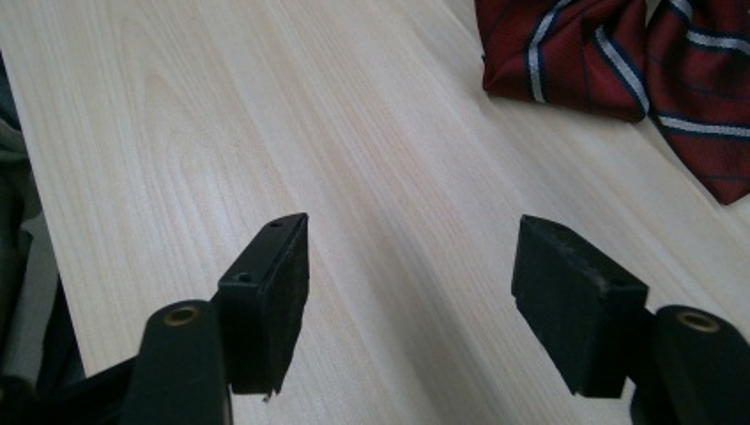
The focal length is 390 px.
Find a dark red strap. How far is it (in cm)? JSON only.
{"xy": [545, 68], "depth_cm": 15.1}
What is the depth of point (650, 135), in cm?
16.0
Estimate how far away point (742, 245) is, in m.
0.144
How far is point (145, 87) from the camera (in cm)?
19.0
